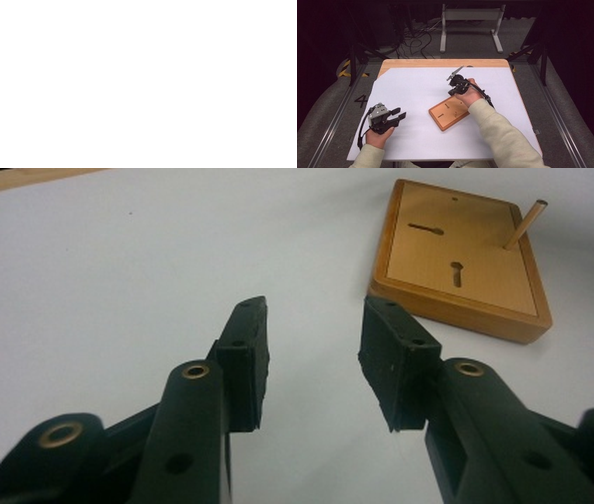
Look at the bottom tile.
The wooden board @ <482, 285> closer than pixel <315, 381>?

No

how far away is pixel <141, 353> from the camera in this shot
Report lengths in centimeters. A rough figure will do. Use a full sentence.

The distance between the lens and pixel <141, 353> is 19cm.

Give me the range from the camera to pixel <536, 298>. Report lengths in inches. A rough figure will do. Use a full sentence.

Pixel <536, 298> appears at a camera distance of 9in.

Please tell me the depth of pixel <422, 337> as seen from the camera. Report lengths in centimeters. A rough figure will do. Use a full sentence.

The z-distance from the camera to pixel <422, 337> is 8cm.

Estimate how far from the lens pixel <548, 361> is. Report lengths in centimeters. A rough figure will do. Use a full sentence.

Pixel <548, 361> appears at a camera distance of 21cm.

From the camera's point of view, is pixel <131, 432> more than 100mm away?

No

